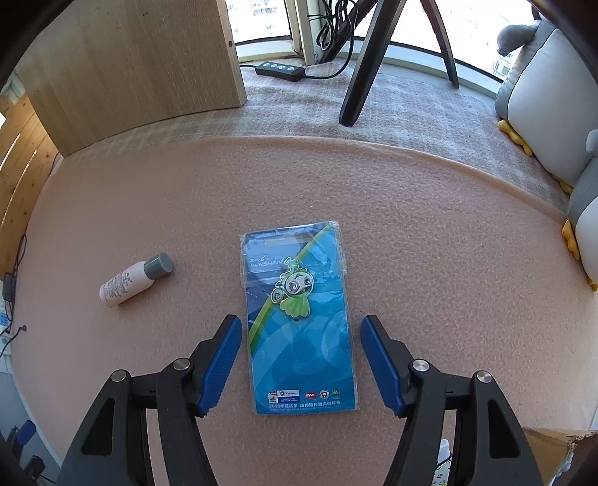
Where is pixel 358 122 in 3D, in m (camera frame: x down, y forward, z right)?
(-0.119, 0.171, 0.051)

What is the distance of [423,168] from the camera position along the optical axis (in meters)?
0.147

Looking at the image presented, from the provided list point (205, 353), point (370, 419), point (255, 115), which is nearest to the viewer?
point (205, 353)

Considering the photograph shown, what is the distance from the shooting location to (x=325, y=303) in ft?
0.399

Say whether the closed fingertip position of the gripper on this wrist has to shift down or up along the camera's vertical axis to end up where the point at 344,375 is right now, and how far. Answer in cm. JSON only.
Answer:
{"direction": "down", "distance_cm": 2.4}

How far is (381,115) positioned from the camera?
0.171 metres

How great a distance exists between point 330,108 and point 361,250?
0.464 ft

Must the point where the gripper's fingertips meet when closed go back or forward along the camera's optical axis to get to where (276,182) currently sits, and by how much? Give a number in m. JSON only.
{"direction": "forward", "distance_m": 0.028}

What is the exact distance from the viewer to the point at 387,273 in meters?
0.128

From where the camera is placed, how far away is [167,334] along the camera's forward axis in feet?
0.440

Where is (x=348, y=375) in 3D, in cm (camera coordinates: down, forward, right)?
(6.1, 10.9, 2.5)

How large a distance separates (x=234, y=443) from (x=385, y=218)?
17.5 cm

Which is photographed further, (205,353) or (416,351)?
(416,351)

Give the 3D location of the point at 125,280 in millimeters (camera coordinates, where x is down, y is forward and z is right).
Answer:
(15, 131, -126)

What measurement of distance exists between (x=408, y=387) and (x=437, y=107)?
25.4 centimetres

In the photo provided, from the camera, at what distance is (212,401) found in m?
0.069

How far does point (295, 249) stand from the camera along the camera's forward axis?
0.436 ft

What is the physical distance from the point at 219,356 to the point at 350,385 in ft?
0.227

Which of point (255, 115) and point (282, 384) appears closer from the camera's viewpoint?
point (282, 384)

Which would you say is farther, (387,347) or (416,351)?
(416,351)

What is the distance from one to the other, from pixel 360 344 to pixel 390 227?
7.3 cm

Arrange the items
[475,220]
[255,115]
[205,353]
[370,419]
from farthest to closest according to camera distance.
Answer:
[255,115]
[475,220]
[370,419]
[205,353]

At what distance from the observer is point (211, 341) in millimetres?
91

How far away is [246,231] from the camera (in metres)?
0.148

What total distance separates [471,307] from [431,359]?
4.3 cm

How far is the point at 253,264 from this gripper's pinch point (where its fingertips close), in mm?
44

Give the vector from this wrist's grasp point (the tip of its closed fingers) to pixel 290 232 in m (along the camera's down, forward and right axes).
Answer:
(-0.053, 0.008, -0.007)
